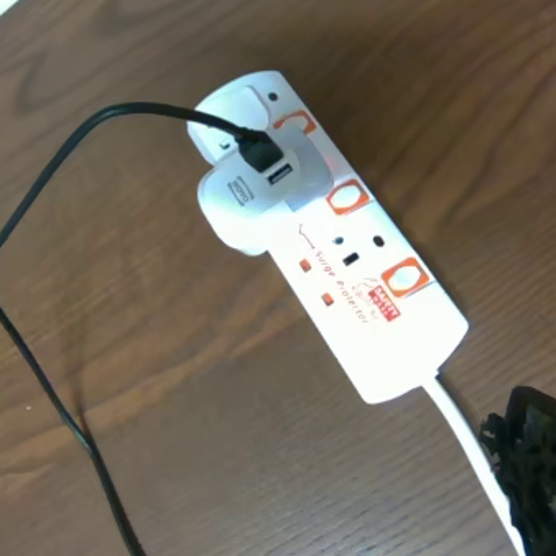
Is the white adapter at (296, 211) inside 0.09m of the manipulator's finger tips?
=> No
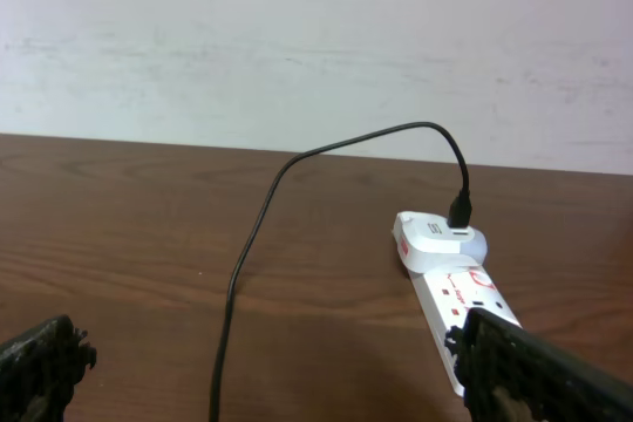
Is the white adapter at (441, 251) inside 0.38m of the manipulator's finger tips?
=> Yes
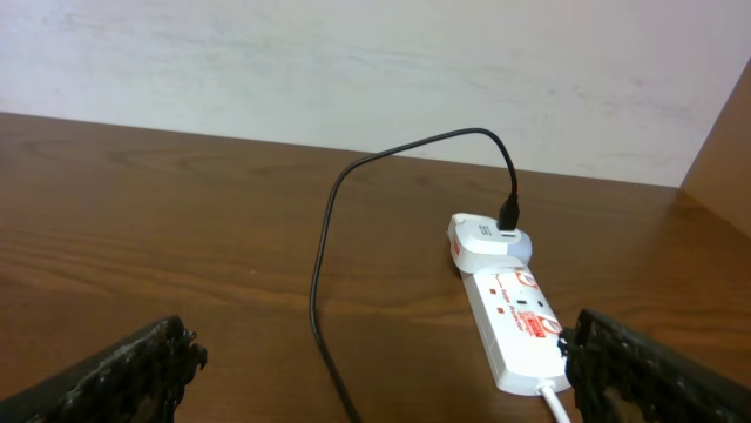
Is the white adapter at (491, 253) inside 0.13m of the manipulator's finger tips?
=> No
